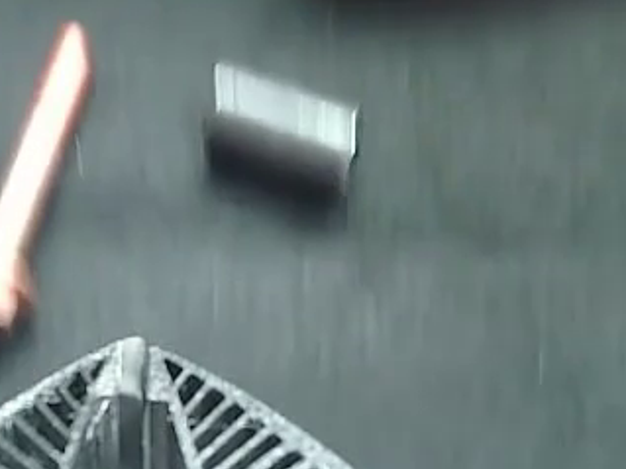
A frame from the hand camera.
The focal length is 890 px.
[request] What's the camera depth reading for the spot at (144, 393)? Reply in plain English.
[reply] From where the picture was taken, the spot at (144, 393) is about 11.7 centimetres away.
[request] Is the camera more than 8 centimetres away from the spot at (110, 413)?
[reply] Yes
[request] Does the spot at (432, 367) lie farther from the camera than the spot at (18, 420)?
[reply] Yes
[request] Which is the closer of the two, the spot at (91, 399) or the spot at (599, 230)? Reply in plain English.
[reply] In the comparison between the spot at (91, 399) and the spot at (599, 230), the closer to the camera is the spot at (91, 399).
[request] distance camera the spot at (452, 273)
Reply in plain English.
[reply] Measured from the camera, the spot at (452, 273) is 20.6 centimetres away.
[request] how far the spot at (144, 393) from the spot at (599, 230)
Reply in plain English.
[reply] The spot at (144, 393) and the spot at (599, 230) are 13.2 centimetres apart.
